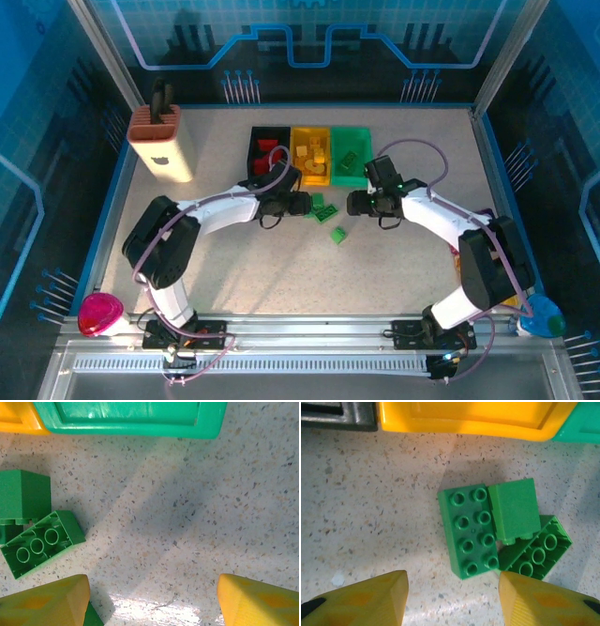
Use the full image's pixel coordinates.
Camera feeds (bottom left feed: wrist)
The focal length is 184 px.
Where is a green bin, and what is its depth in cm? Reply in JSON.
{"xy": [126, 411], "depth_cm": 11.4}
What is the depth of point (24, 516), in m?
0.140
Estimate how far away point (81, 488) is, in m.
0.163
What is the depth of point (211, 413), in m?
0.103
